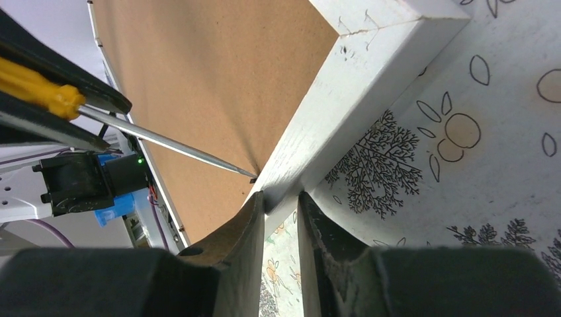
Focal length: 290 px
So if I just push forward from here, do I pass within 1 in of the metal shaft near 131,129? No
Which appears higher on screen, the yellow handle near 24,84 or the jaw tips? The yellow handle near 24,84
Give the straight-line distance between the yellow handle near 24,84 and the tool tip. Approximately 4.9 in
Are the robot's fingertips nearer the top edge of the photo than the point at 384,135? No
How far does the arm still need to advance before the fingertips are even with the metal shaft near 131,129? Approximately 0.7 in
